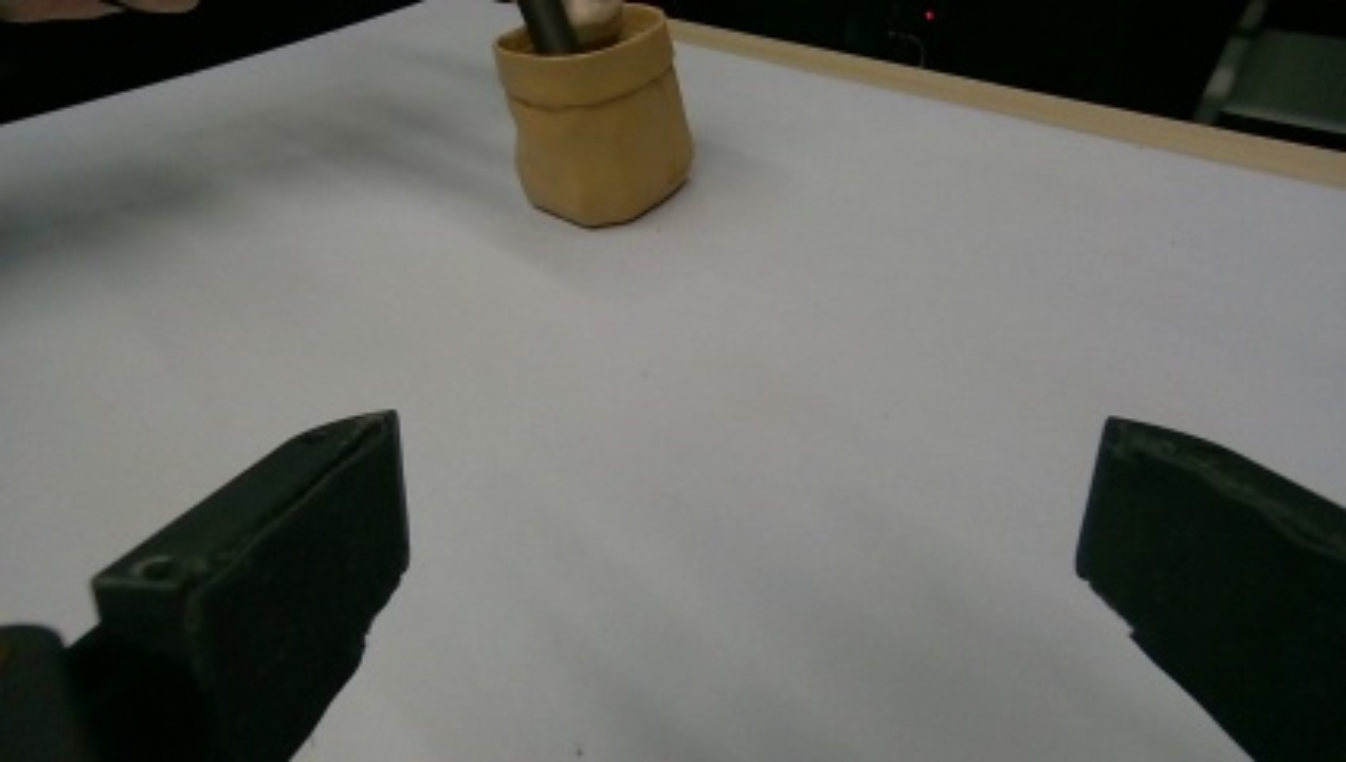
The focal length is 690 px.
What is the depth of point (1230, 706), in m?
0.066
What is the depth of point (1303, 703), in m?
0.061
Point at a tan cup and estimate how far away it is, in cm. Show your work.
Location: (595, 103)
Edge pixels: (584, 55), (618, 220)
Apparent span = √((618 − 584)² + (220 − 55)²) = 168 px
Actual span ≈ 7.2 cm
Distance from the camera = focal length × actual span ÷ apparent span = 690 × 7.2 ÷ 168 = 29.6 cm
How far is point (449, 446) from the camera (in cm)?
22.9
